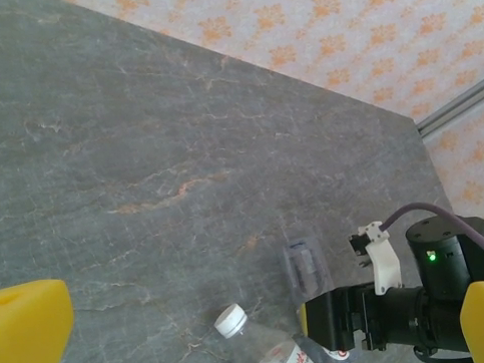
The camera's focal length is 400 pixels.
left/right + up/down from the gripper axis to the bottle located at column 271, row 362 Right 0.6 cm, then down 28.3 cm.
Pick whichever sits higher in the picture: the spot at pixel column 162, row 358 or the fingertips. The fingertips.
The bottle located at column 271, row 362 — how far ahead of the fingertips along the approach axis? 18.9 cm.
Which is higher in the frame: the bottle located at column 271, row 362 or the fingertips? The fingertips.
